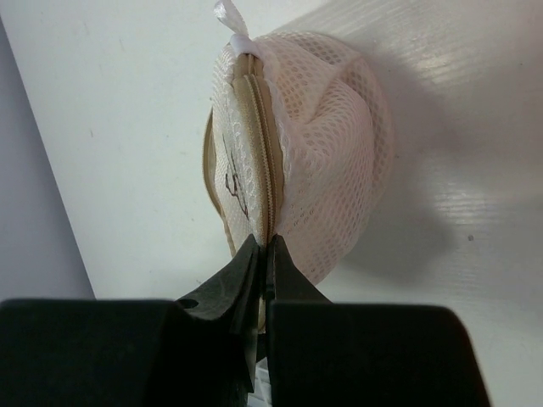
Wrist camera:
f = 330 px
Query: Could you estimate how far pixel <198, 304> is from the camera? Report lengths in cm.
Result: Estimated at 7.4 cm.
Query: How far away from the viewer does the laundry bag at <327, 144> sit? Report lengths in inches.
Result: Looks like 5.6 in.
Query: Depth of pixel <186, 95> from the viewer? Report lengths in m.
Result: About 0.342 m.
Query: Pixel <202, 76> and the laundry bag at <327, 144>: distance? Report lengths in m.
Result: Estimated: 0.223 m.
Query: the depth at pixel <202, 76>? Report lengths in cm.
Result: Approximately 32.0 cm.
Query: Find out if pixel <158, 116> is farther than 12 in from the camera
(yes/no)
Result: yes
